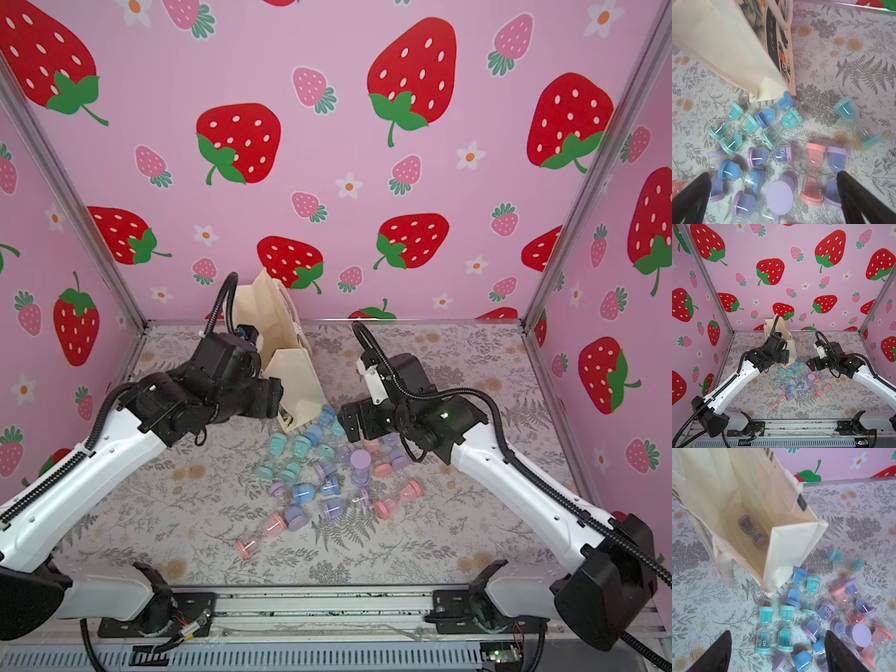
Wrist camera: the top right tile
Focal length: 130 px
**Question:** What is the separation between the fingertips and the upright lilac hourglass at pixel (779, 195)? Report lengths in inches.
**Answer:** My estimate: 5.2 in.

